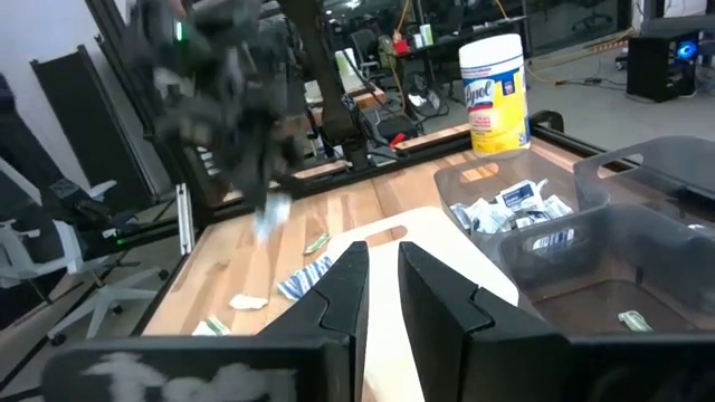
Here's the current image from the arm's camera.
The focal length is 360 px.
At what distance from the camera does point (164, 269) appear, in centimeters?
Roughly 259.3 cm
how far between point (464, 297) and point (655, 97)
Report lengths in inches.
Roughly 159.5 in
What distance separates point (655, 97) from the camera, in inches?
Roughly 121.7 in
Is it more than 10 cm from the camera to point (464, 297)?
Nope
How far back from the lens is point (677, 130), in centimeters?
Roughly 248.2 cm
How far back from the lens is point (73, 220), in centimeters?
Roughly 79.1 cm
